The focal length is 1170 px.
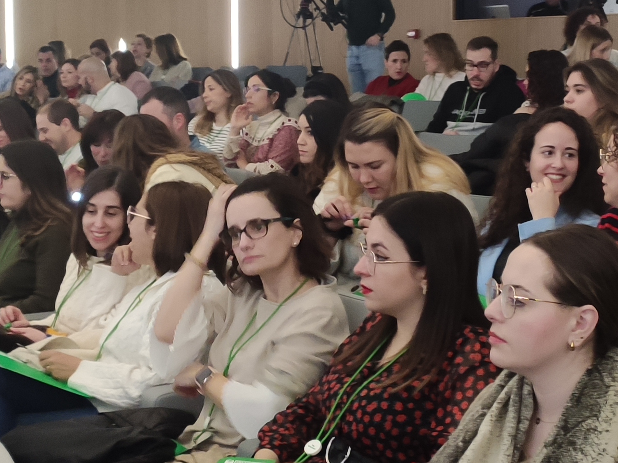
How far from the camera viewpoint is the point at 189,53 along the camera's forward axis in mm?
14322

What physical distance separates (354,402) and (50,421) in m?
1.06

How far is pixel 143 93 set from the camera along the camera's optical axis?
950 centimetres

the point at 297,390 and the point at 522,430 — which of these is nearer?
the point at 522,430

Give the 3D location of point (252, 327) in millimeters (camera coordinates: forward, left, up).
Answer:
(3087, 147, -252)

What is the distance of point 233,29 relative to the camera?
13.6 meters

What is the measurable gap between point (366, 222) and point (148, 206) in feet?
2.41

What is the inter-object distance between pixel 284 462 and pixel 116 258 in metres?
1.41

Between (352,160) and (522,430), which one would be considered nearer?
(522,430)

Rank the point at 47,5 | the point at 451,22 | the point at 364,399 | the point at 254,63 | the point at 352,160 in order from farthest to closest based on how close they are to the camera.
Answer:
the point at 47,5 > the point at 254,63 > the point at 451,22 > the point at 352,160 > the point at 364,399

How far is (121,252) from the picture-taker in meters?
3.76

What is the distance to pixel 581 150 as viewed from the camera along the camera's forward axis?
11.4 feet

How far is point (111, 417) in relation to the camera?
119 inches

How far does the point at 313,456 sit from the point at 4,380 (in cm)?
128

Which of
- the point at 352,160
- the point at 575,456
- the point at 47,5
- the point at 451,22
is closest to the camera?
the point at 575,456

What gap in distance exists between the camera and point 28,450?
9.30 ft

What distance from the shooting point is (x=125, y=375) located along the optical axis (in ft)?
11.0

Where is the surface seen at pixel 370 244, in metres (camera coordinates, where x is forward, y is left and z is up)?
(2.57, -0.14, -0.03)

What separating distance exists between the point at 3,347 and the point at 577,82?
2.38 m

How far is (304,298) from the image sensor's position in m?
3.00

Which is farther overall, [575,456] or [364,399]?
[364,399]

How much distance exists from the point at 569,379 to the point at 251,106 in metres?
4.98

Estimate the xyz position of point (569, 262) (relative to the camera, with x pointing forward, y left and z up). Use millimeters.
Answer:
(2000, -452, -54)
